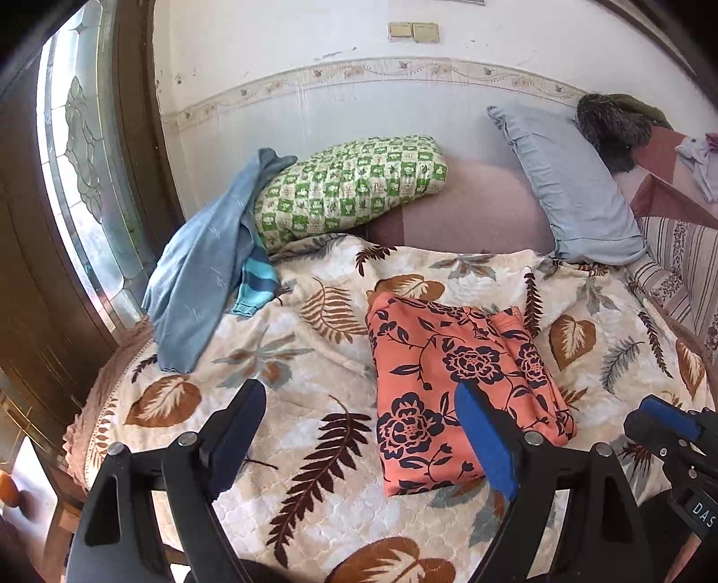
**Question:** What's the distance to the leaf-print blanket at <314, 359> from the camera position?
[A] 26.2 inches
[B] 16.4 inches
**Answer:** [B]

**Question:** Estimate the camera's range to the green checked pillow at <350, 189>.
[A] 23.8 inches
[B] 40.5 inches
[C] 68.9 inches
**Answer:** [A]

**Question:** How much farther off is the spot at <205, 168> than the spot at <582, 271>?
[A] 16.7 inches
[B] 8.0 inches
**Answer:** [A]

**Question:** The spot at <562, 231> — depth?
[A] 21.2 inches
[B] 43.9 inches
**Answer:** [A]

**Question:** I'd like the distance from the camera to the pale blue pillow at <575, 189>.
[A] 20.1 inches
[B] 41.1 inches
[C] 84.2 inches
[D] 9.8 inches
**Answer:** [A]

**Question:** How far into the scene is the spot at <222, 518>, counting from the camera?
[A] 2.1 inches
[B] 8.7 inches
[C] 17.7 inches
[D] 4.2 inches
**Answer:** [B]

